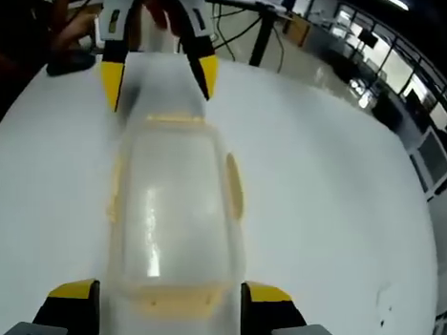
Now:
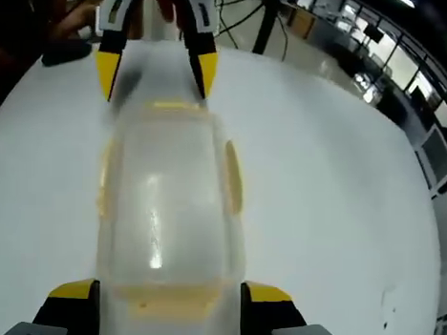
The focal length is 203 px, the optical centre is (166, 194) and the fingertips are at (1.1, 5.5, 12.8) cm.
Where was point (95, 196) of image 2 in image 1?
[105, 204]
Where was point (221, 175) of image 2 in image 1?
[222, 184]
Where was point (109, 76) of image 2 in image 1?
[114, 87]
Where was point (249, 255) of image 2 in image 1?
[249, 256]
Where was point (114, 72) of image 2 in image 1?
[119, 82]
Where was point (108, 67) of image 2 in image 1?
[113, 77]
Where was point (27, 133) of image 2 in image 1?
[34, 141]
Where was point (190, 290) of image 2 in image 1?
[193, 290]
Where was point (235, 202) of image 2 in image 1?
[236, 209]
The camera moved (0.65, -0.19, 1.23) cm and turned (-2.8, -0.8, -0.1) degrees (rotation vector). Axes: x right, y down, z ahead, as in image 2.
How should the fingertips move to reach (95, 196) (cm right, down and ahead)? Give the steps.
Same point in image 1: (105, 204)
Lens distortion: too large to triangulate
Estimated depth ~ 16.5 cm
Right of the camera ~ -6.1 cm
Down from the camera ~ 0.1 cm
Offset = (right, down, depth) - fingertips = (-6.1, 0.1, 16.5) - (1.1, 5.5, 12.8) = (-7.2, -5.4, 3.7) cm
Would the fingertips close on that exact spot? no
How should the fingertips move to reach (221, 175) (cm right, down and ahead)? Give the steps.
Same point in image 1: (222, 184)
Lens distortion: small
Without the rotation = (222, 184) rotated by (2.8, 0.8, 0.1) degrees = (225, 174)
Disparity in x = 225 - 221 = 4 px, too small to triangulate
Estimated depth ~ 17.8 cm
Right of the camera ~ 4.9 cm
Down from the camera ~ -1.8 cm
Offset = (right, down, depth) - fingertips = (4.9, -1.8, 17.8) - (1.1, 5.5, 12.8) = (3.8, -7.3, 5.0) cm
Would the fingertips close on that exact spot? no
